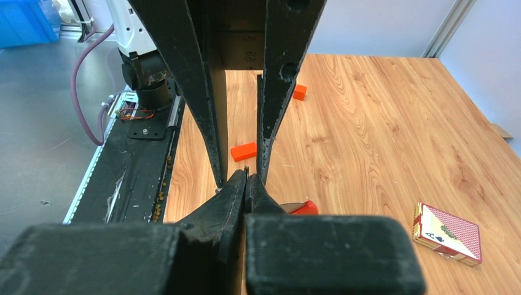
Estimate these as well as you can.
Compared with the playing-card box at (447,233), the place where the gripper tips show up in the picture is higher.
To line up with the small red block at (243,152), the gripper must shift left.
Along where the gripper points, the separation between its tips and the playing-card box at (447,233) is 75 millimetres.
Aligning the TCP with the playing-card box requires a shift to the right.
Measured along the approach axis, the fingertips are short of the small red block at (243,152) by 226 millimetres.
